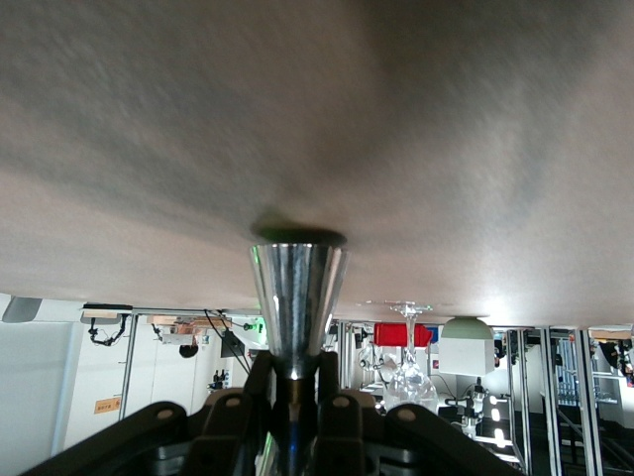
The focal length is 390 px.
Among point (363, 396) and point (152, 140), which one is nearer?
point (152, 140)

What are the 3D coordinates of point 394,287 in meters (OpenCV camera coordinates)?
(0.061, 0.036, 0.313)

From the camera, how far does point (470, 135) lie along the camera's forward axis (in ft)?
0.220

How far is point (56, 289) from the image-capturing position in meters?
0.478

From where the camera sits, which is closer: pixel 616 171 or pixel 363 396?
pixel 616 171

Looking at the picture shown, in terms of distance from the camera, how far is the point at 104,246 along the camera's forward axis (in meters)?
0.184

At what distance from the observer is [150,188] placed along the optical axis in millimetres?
100

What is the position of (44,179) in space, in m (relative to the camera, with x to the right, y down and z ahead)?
(-0.070, -0.016, 0.096)

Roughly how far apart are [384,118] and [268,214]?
6.5 cm

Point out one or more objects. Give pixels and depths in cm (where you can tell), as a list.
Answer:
- wine glass [407, 358]
- shiny metal cone-shaped cup [296, 302]: 13.6 cm

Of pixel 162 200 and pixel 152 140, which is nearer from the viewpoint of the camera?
pixel 152 140

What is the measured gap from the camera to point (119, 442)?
9.7 cm

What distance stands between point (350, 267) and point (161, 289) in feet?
1.011

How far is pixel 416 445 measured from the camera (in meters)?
0.099

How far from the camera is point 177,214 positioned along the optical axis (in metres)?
0.125

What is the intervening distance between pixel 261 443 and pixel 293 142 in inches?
4.13

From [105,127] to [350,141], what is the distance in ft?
0.145

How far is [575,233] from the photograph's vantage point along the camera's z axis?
0.131m
